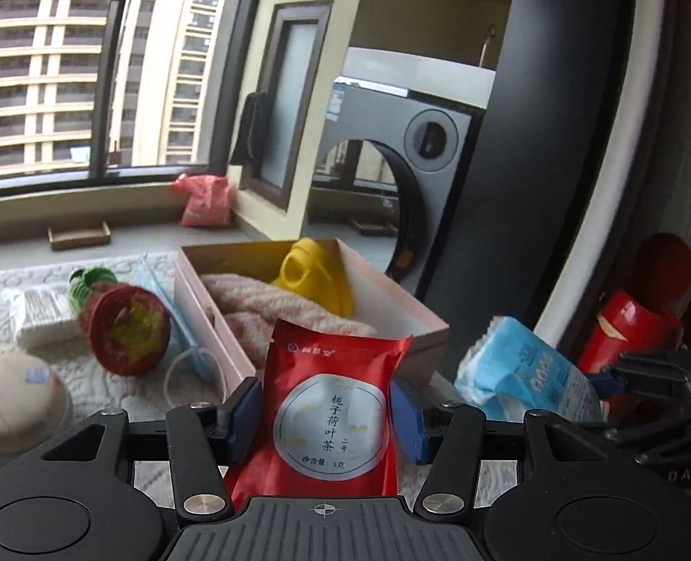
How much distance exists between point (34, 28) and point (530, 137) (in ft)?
6.471

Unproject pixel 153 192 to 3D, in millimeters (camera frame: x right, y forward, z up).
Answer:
(-954, 1838, 447)

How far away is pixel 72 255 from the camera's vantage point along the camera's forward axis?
1412mm

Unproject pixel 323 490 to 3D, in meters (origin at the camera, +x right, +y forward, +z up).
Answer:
(-0.007, 0.122, -0.070)

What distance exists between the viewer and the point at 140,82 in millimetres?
1627

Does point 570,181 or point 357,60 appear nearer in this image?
point 570,181

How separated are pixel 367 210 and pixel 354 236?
0.111m

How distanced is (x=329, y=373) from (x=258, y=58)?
2034 millimetres

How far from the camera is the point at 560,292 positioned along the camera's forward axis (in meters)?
0.932

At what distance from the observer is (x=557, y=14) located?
0.776m

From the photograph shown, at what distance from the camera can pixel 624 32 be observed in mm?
679

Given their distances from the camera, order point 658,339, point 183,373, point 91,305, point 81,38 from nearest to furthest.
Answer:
point 91,305
point 183,373
point 658,339
point 81,38

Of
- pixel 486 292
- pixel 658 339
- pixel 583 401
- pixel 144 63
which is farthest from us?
pixel 144 63

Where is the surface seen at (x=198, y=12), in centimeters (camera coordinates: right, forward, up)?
(-72.0, 162.4, 135.9)

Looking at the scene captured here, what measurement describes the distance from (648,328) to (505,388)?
2.815 ft

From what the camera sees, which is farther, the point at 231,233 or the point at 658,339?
the point at 231,233

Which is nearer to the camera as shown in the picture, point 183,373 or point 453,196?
point 183,373

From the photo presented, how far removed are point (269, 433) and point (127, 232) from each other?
1902 millimetres

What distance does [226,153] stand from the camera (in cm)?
205.5

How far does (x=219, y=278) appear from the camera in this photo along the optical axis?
14.71 inches

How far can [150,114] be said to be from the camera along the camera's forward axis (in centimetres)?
174.7

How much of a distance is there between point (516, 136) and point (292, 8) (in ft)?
4.163

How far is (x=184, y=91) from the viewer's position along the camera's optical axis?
71.21 inches
